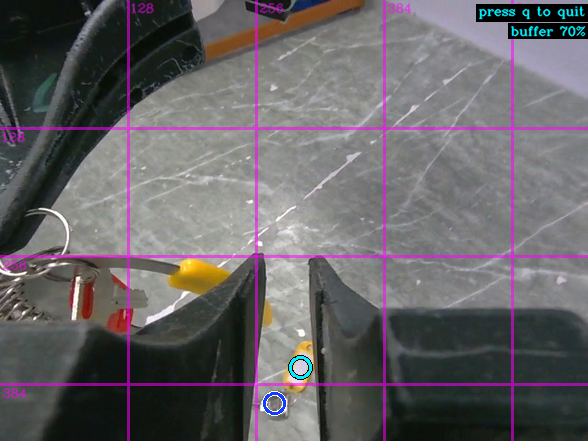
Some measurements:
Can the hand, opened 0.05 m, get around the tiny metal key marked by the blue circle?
Yep.

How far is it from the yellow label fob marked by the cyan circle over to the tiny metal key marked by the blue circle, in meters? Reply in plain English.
The direct distance between the yellow label fob marked by the cyan circle and the tiny metal key marked by the blue circle works out to 0.039 m.

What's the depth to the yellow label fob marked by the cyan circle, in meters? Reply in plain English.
Seen from the camera, the yellow label fob marked by the cyan circle lies at a depth of 0.340 m.

